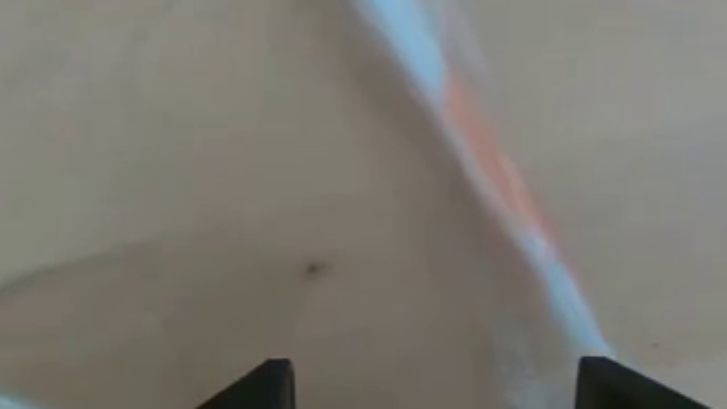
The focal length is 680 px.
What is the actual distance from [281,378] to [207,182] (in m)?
0.037

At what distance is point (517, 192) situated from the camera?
0.127 metres

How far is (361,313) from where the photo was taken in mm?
121

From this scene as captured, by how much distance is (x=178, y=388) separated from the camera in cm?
11.4

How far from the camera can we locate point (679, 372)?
0.134 m

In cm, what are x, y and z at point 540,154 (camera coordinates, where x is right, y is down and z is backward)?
(3.3, -0.9, -12.8)

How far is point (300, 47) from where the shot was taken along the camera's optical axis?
0.391 ft

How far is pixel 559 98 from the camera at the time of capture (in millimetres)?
129

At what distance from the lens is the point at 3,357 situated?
108 millimetres

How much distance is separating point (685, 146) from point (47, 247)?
119 mm

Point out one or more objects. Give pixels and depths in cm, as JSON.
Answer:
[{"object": "wrapped white-and-orange toothbrush", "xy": [466, 150], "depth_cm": 12.5}]

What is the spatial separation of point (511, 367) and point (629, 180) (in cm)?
4.3

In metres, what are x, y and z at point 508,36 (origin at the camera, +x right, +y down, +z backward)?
(0.027, -0.030, -0.127)

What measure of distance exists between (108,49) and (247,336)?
0.172 feet

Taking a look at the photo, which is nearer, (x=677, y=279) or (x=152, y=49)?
(x=152, y=49)

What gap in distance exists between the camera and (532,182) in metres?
0.128
